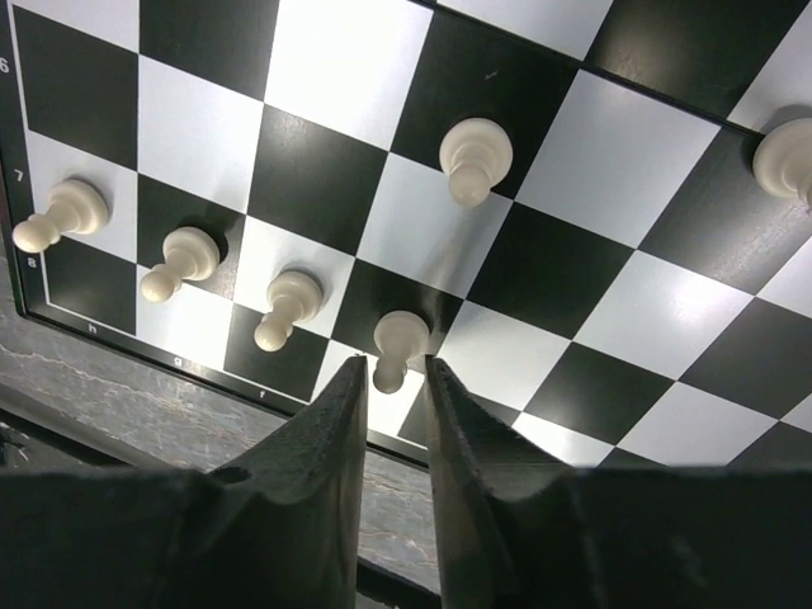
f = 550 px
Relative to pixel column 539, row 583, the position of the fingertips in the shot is higher.
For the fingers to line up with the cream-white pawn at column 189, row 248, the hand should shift 0.056 m left.
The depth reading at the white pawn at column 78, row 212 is 0.149 m.
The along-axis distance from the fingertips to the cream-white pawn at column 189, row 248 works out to 0.026 m.
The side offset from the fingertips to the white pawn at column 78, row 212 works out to 0.087 m left.
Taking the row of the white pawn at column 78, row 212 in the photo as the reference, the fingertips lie below it.
